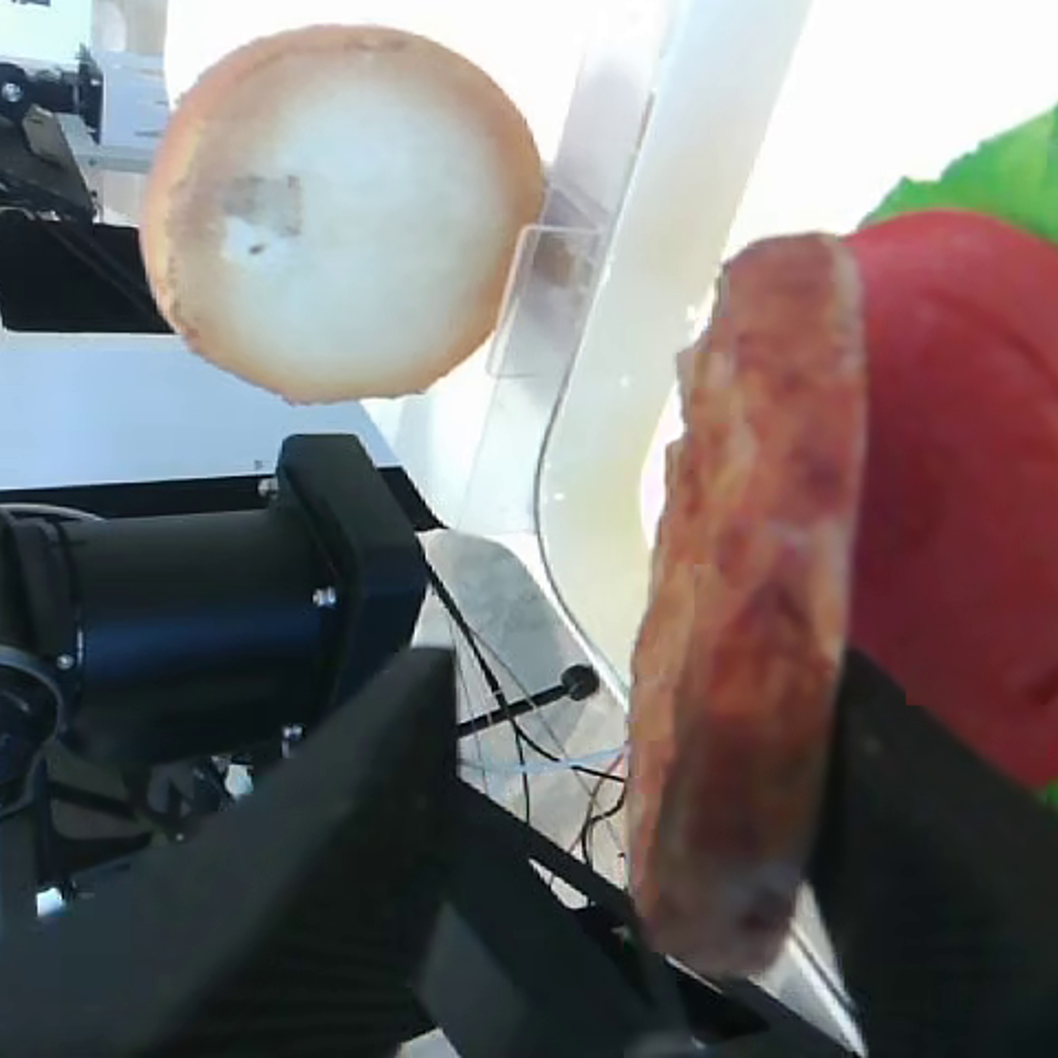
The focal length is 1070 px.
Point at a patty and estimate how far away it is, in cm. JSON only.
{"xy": [743, 596], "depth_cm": 10.4}
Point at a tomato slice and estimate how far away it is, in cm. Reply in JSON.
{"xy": [1023, 494], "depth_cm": 14.2}
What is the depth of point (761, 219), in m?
0.225
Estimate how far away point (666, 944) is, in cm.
11.2
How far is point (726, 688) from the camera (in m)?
0.103
